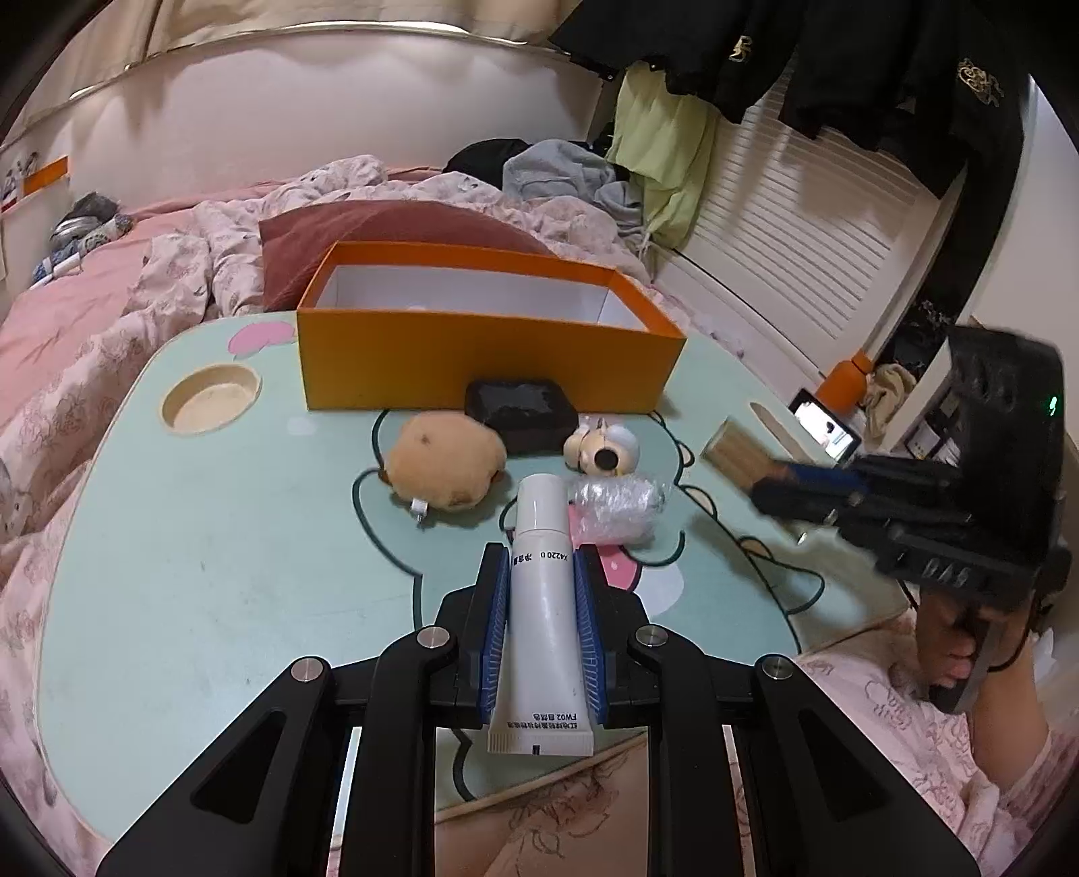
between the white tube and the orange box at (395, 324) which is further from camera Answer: the orange box
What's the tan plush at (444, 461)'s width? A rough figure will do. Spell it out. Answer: two inches
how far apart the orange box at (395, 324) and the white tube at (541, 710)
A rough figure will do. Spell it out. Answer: seven inches
